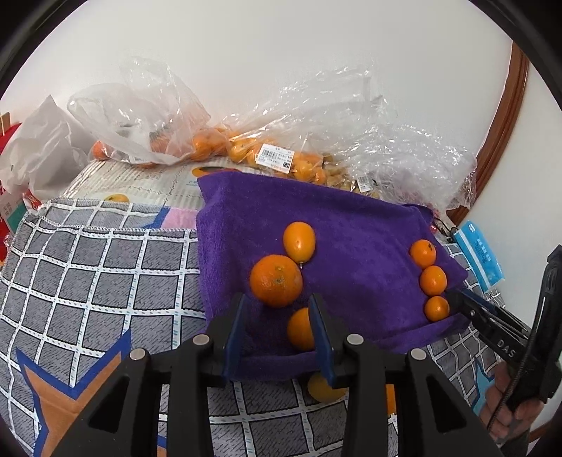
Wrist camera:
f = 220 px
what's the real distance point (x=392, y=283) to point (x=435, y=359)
111 millimeters
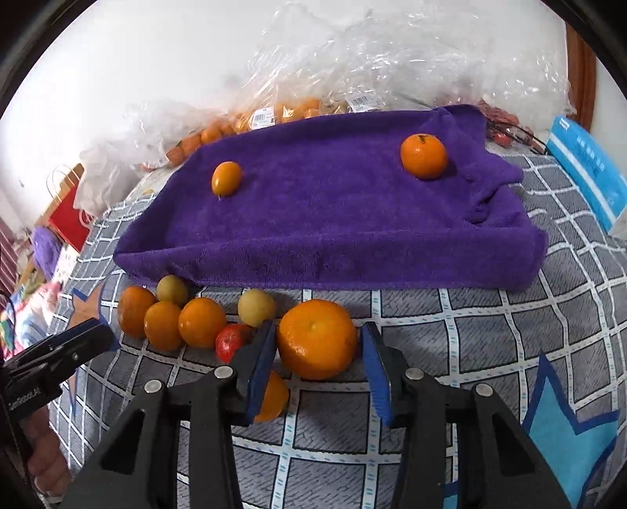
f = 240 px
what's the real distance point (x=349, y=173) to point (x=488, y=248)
147 millimeters
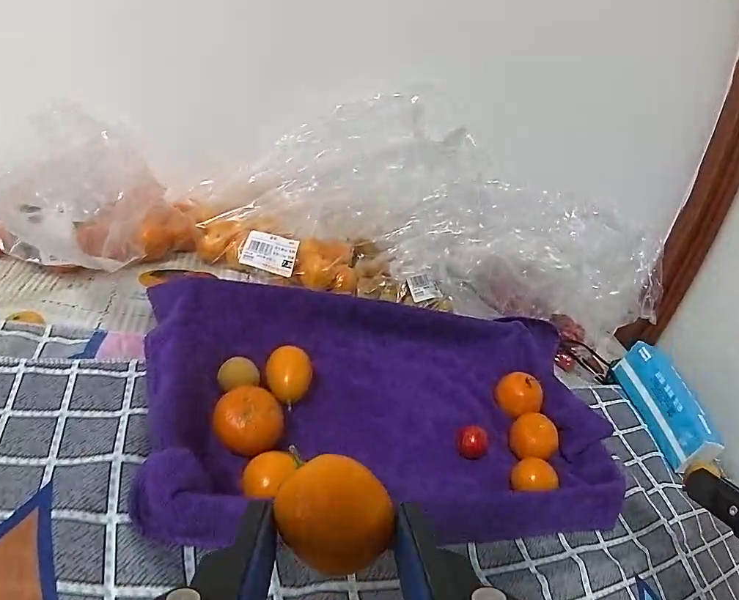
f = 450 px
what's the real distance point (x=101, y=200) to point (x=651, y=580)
534 millimeters
